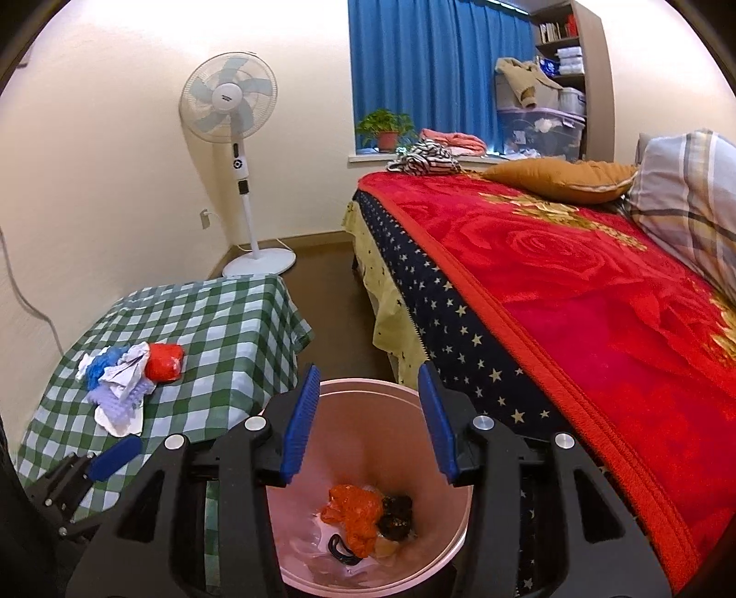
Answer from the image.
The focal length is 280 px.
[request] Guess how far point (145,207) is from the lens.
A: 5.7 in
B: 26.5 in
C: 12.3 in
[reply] B
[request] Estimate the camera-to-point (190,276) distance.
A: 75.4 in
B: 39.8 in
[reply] B
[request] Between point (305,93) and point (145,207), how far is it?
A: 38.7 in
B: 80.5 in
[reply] A
